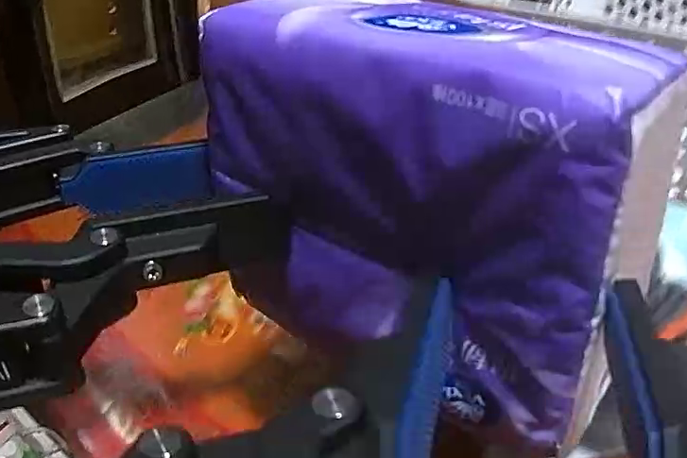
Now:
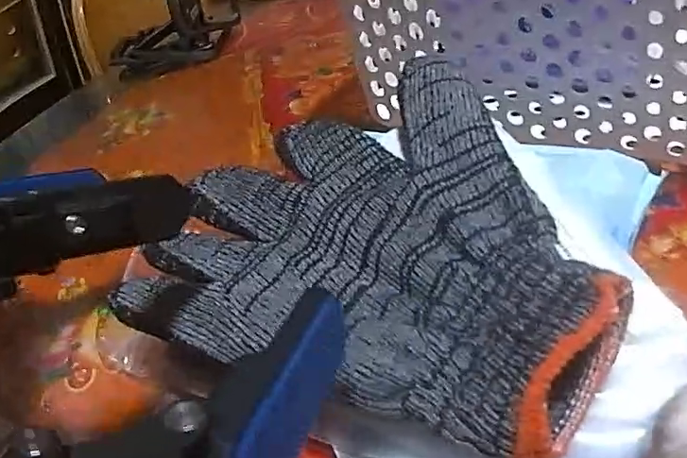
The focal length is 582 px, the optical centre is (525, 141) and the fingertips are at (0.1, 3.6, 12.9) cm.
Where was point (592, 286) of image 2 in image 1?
[677, 310]
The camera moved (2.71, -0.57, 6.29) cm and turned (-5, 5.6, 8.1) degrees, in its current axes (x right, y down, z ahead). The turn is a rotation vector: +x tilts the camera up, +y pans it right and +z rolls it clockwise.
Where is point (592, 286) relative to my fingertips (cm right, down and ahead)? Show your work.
In image 1: (677, 310)
Lens distortion: too large to triangulate
Estimated depth ≈ 14.8 cm
Right of the camera = (x - centre x) × depth / focal length = (592 - 525) × 14.8 / 582 = 1.7 cm
Down from the camera = (y - centre y) × depth / focal length = (286 - 141) × 14.8 / 582 = 3.7 cm
Offset = (right, down, depth) - fingertips = (1.7, 3.7, 14.8) - (0.1, 3.6, 12.9) = (1.6, 0.1, 1.9) cm
Would the fingertips close on that exact spot? no
